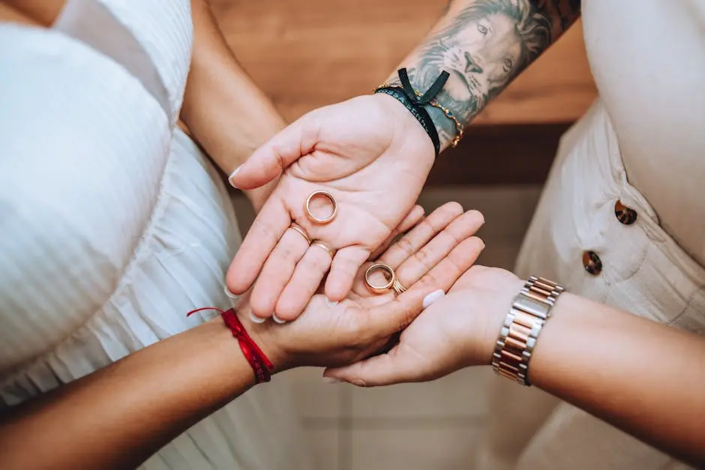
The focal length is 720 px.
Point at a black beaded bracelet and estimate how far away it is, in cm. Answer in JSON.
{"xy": [417, 101], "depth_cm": 45.2}
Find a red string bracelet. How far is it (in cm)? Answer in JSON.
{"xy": [244, 344], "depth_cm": 37.2}
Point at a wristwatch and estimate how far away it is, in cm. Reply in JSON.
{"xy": [524, 328], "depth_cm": 36.5}
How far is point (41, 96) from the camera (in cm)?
28.8
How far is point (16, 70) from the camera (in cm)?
28.9
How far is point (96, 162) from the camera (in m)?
0.296
